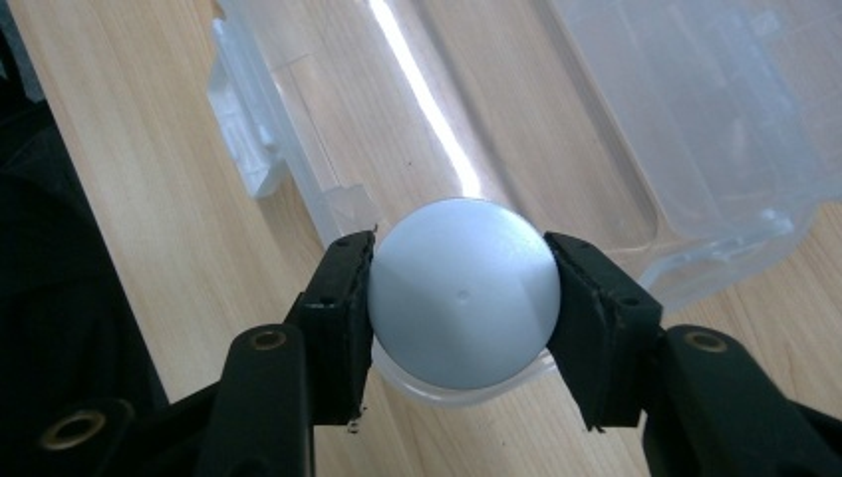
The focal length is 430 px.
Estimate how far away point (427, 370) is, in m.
0.082
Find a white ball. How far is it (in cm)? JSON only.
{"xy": [463, 281], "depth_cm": 8.3}
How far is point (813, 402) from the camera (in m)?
0.257
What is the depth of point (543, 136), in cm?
27.7
